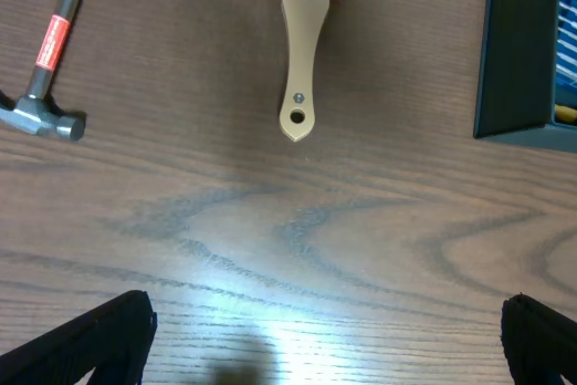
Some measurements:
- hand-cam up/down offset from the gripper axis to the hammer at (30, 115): 13 millimeters up
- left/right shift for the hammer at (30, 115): 191 millimeters left
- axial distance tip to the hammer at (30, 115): 153 millimeters
